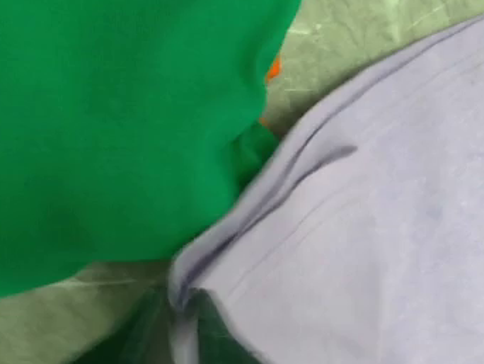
Are my fingertips within 11 centimeters of the cloth at (442, 245)? Write 1 for yes and 0 for no. 0
